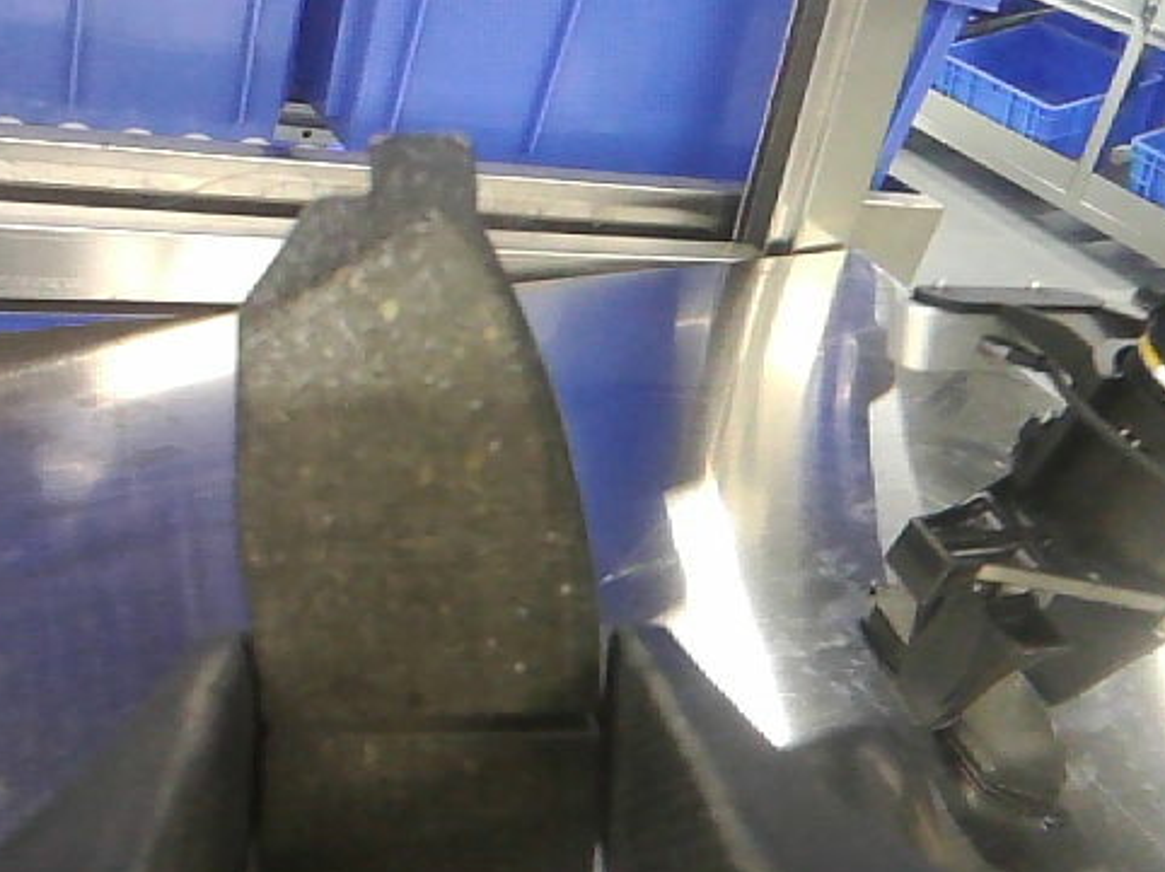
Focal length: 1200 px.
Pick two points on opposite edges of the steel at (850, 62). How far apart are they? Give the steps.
Physical span ≈ 7.5 cm
Opposite edges: (788, 43), (901, 78)
Span in the image = √((901 − 788)² + (78 − 43)²) = 118 px
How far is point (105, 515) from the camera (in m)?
0.50
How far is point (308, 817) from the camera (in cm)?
11.2
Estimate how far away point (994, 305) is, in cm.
40.4
